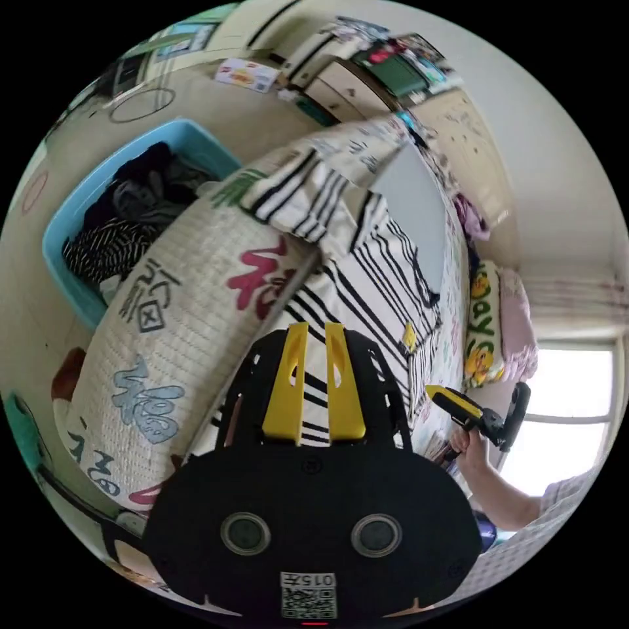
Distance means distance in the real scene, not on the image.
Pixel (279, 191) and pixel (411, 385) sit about 410 mm from each other.
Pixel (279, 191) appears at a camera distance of 186 mm.
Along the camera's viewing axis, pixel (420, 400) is 393 mm out.
